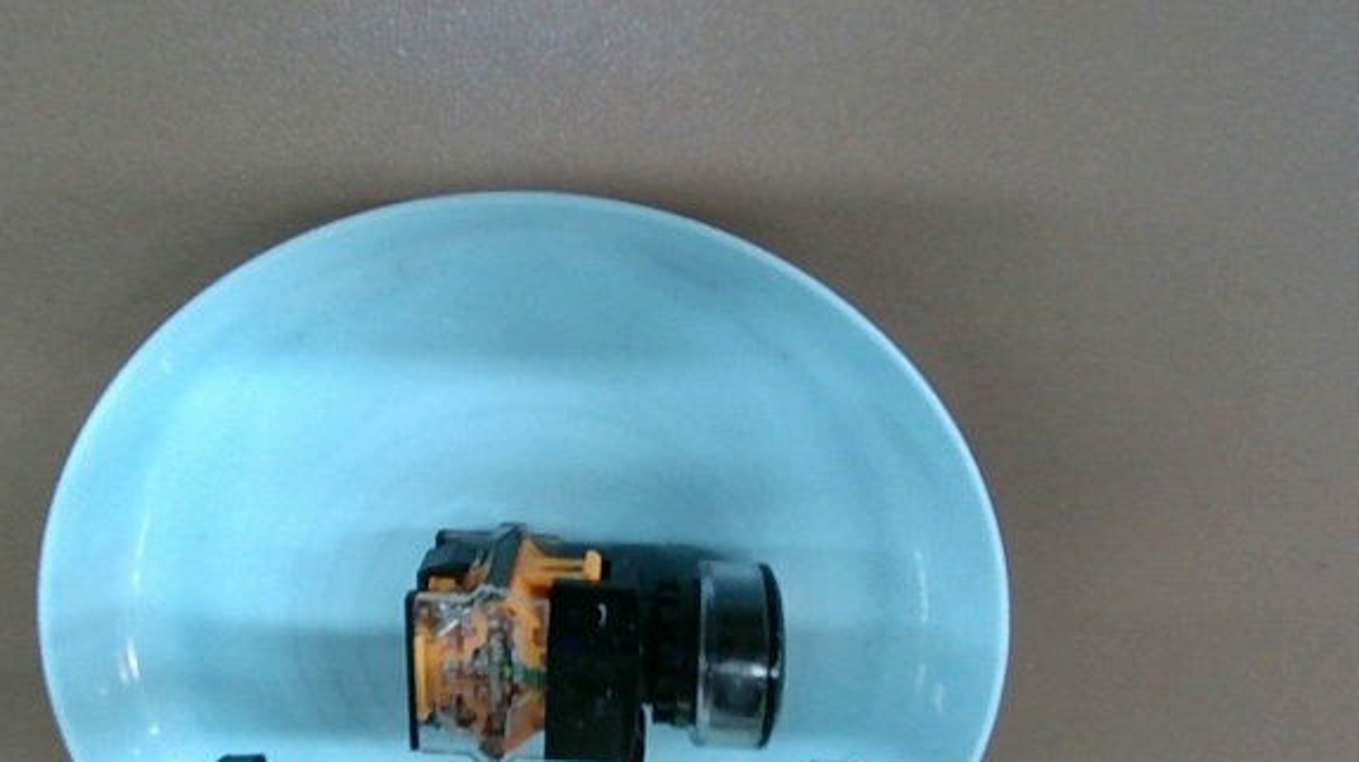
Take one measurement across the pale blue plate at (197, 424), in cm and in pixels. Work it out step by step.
Physical size ≈ 18.1 cm
Edge pixels: (39, 604), (1009, 604)
Size in pixels = 1009 - 39 = 970 px
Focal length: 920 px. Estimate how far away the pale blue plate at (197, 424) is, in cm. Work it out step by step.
Depth = focal length · physical size / size in pixels = 920 · 18.1 / 970 = 17.2 cm
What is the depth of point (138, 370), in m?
0.154
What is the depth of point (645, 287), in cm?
16.7
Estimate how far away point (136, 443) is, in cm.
16.5
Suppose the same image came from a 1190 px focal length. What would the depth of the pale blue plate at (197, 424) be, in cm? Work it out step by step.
Depth = focal length · physical size / size in pixels = 1190 · 18.1 / 970 = 22.2 cm
